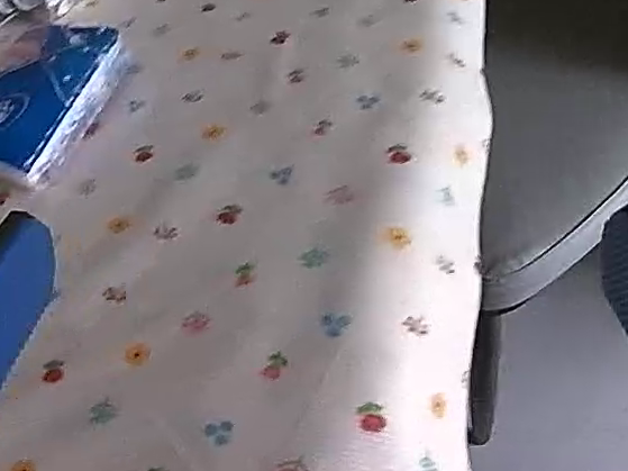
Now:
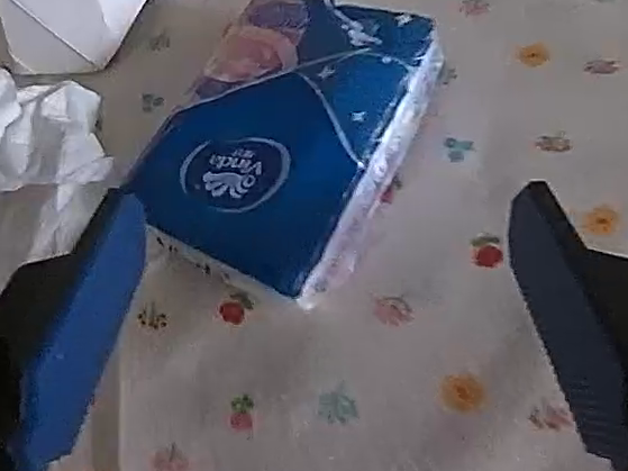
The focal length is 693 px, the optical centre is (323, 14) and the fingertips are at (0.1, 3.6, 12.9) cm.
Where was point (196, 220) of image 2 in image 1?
out of view
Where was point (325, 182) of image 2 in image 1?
[45, 112]
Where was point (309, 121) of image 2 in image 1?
[40, 82]
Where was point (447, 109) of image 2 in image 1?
[133, 86]
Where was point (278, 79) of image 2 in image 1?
[28, 65]
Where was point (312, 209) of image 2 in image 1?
[38, 125]
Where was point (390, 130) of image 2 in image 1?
[87, 88]
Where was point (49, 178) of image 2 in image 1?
out of view
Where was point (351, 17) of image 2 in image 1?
[74, 32]
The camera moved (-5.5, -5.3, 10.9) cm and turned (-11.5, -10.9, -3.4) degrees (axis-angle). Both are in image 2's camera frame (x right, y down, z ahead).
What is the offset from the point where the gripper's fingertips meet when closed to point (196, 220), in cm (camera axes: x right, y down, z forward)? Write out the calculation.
In image 1: out of view, so can't triangulate
Depth by eye ≈ 14.1 cm
Right of the camera ≈ -2.7 cm
Down from the camera ≈ 4.4 cm
From the fingertips = (right, down, depth) - fingertips = (-2.7, 4.4, 14.1) - (0.1, 3.6, 12.9) = (-2.8, 0.8, 1.2) cm
Would closing now pinch that exact spot? maybe
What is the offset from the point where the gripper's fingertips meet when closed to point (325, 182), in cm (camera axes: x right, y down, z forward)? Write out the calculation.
In image 1: (45, 112)
Lens distortion: large, but it has little effect on this depth
Corrected for the turn = (45, 112) rotated by (11.5, 10.9, 3.4) degrees = (189, -42)
Shift in y = -42 - 182 = -224 px
Pixels from centre = -42 - 14 = -56 px
Depth = (focal length × move down - pixels from centre × move ahead) / shift = (693 × (-5.3) - (-56) × 10.9) / (-224) = (-3672.9 - (-610.4)) / (-224) = -3062.5 / (-224) = 13.7 cm
Right of the camera = (x - centre x) × depth / focal length = (325 - 323) × 13.7 / 693 = 0.0 cm
Down from the camera = (y - centre y) × depth / focal length = (182 - 14) × 13.7 / 693 = 3.3 cm
From the fingertips = (right, down, depth) - fingertips = (0.0, 3.3, 13.7) - (0.1, 3.6, 12.9) = (-0.1, -0.3, 0.8) cm
Would closing now pinch that exact spot? maybe
